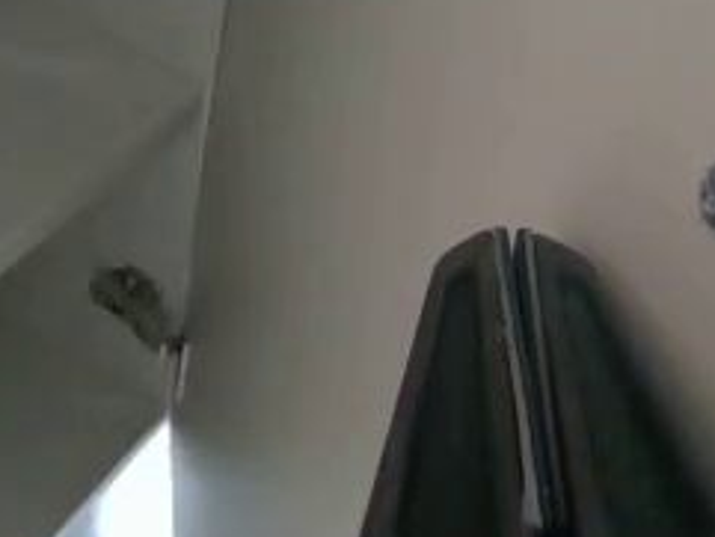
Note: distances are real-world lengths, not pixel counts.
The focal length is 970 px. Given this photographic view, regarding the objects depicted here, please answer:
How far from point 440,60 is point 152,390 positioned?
20.06 inches

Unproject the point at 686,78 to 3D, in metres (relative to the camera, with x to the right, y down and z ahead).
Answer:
(0.039, -0.022, 0.110)

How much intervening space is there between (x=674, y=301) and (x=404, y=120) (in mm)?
103

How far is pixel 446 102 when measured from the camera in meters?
0.18

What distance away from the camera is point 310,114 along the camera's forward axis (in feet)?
0.95

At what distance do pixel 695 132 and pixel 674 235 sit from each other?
0.01 meters

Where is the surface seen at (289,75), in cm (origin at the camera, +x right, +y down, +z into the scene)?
(-2.1, -6.3, 32.4)

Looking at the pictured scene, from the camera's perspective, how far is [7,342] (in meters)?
0.68

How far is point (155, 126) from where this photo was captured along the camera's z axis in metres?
0.46

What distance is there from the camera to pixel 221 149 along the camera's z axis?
46.4 cm

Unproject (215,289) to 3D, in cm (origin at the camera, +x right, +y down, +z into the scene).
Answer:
(-6.7, 1.0, 47.4)

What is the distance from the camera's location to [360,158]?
0.23 metres

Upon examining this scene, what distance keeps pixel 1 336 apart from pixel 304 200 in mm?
453

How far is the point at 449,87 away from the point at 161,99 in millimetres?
315

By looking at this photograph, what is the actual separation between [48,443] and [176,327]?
129 millimetres

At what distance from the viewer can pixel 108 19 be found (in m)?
0.48

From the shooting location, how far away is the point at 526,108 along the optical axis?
147 millimetres

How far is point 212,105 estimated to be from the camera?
0.49m
